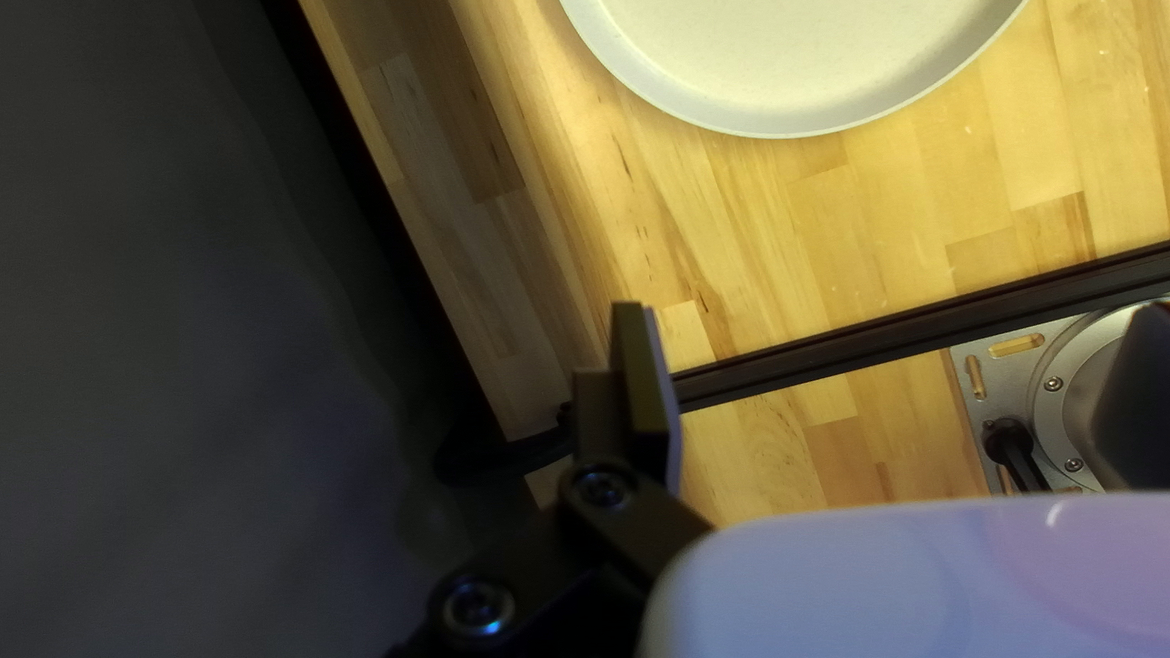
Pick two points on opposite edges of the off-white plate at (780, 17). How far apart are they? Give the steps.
Real size ≈ 21.4 cm
Edge pixels: (571, 20), (1010, 20)
Size in pixels = 1010 - 571 = 439 px
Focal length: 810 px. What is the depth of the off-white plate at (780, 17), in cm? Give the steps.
Depth = focal length * real size / size in pixels = 810 * 21.4 / 439 = 39.5 cm
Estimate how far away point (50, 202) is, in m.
0.405
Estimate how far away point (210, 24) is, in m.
0.569
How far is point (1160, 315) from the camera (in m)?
0.136
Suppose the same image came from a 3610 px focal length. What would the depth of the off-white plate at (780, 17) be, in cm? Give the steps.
Depth = focal length * real size / size in pixels = 3610 * 21.4 / 439 = 176.0 cm
